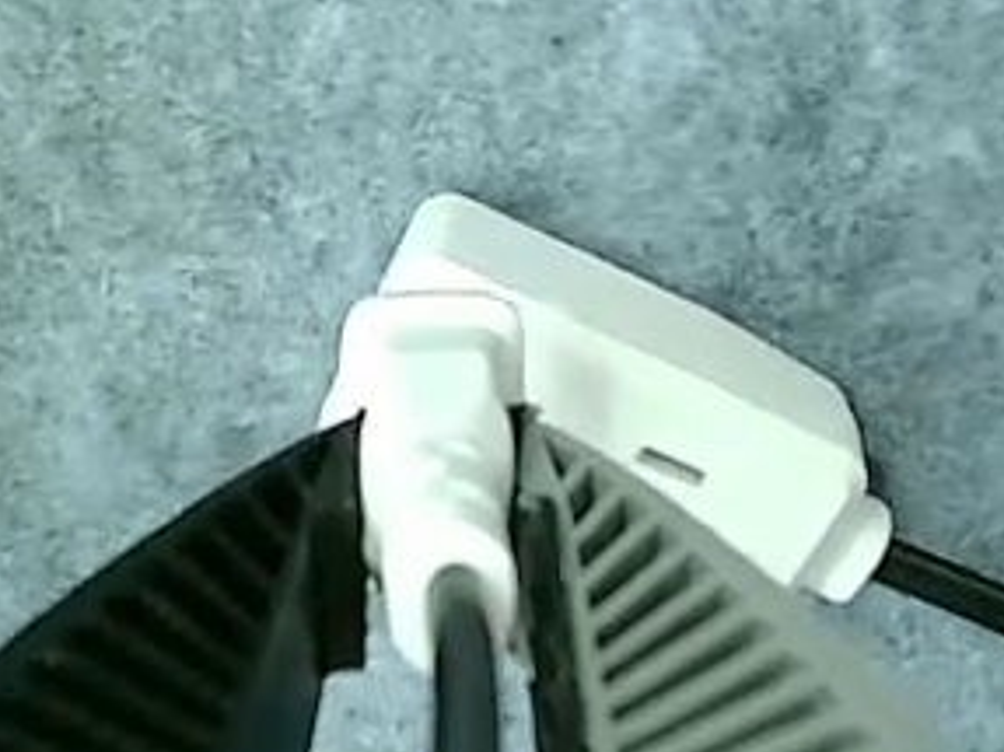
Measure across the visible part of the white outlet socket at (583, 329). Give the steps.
Real size ≈ 5.6 cm
Opposite edges: (418, 217), (883, 534)
Size in the image = √((883 - 418)² + (534 - 217)²) = 563 px
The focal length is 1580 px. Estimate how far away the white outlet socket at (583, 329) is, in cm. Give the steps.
Depth = focal length · real size / size in the image = 1580 · 5.6 / 563 = 15.7 cm
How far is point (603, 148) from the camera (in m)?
0.16
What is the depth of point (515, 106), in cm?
15.8
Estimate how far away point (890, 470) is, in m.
0.17
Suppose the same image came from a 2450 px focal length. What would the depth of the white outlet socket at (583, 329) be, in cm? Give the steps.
Depth = focal length · real size / size in the image = 2450 · 5.6 / 563 = 24.4 cm
